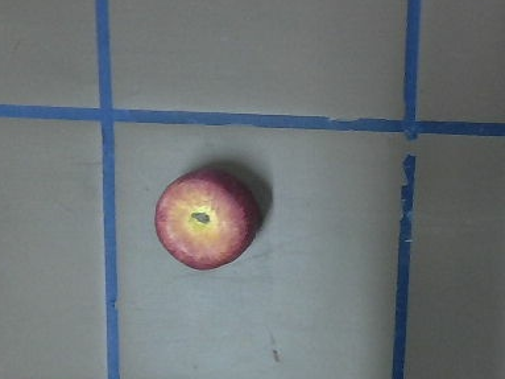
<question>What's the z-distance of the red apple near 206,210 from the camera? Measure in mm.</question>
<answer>It's 431mm away.</answer>
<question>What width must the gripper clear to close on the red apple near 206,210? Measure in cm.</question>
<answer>About 7.4cm across.</answer>
